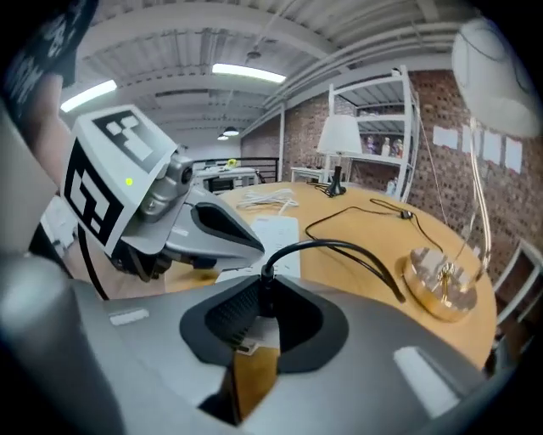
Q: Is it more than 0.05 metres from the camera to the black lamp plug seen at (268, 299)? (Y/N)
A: Y
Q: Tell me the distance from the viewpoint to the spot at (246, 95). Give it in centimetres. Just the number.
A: 260
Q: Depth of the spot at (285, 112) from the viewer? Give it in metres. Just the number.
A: 2.78
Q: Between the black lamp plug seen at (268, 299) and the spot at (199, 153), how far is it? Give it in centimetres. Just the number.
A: 570
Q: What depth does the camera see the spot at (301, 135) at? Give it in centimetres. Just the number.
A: 254
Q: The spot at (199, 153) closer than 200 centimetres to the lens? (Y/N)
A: N
